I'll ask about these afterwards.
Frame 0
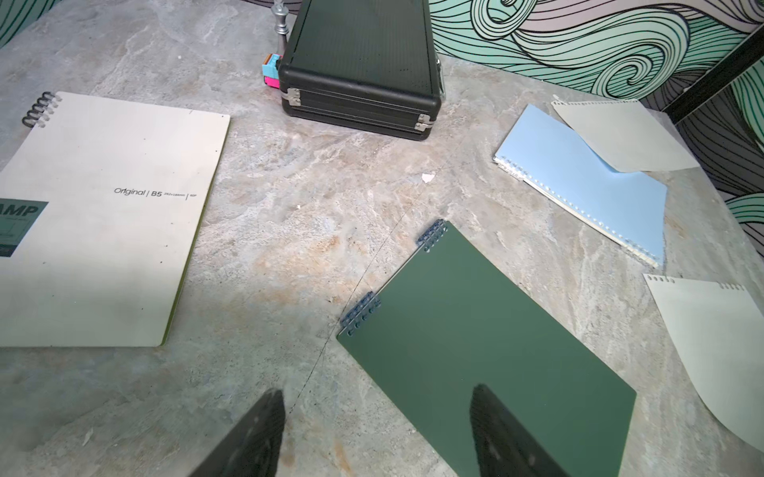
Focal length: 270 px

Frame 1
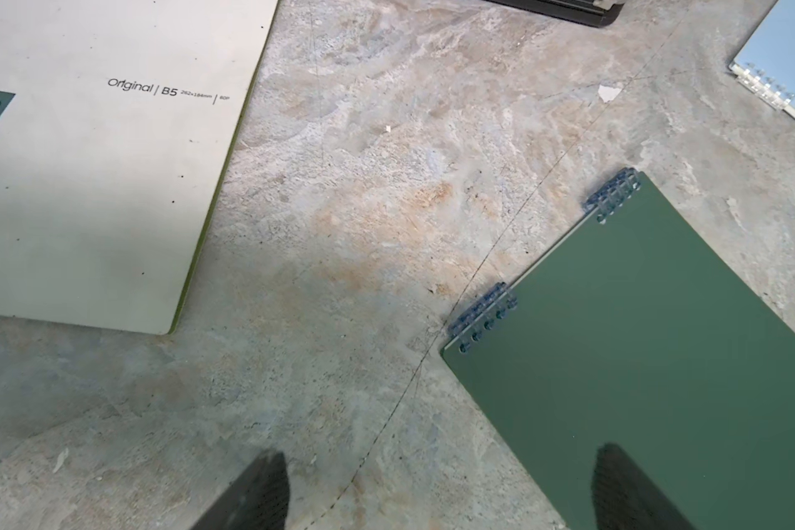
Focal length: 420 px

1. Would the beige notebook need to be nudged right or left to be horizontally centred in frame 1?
Right.
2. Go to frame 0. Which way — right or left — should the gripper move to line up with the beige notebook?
Left.
